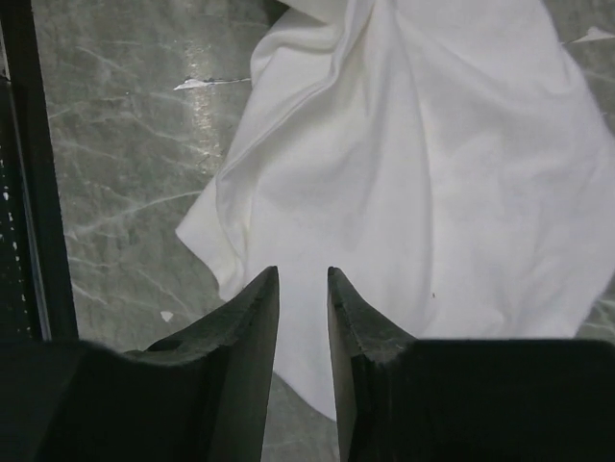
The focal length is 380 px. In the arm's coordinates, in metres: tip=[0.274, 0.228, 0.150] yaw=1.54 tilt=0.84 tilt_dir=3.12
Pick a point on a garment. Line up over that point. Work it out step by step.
Garment: pixel (424, 146)
Where the gripper would land: (312, 247)
Error right in the image ≈ 0.082 m
Error up in the image ≈ 0.075 m
Image right, in the arm's axes = (cos(yaw), sin(yaw)) = (cos(1.54), sin(1.54)) = (0.031, 1.000)
Image up, in the arm's axes = (-sin(yaw), cos(yaw)) = (-1.000, 0.031)
Move = error right × image right + error up × image up = 0.082 × (0.031, 1.000) + 0.075 × (-1.000, 0.031) = (-0.072, 0.084) m
Target = tip + move = (0.274, 0.228) + (-0.072, 0.084) = (0.202, 0.312) m
Distance to move = √((-0.072)² + 0.084²) = 0.111 m
Lined up before the move (within 0.02 m)? 0.111 ≥ 0.02, so no
